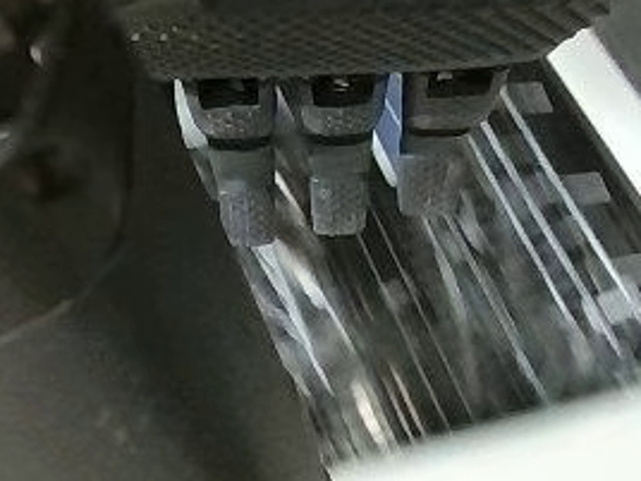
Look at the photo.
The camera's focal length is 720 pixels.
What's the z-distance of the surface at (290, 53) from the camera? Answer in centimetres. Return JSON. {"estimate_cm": 7.7}
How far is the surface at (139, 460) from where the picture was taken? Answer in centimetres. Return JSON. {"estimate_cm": 6.0}
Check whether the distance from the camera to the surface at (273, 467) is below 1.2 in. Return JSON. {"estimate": false}
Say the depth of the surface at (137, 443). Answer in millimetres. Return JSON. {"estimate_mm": 59}
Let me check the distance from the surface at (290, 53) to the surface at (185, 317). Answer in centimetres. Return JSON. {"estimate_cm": 3.1}
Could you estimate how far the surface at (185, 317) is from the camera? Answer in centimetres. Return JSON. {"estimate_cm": 6.0}
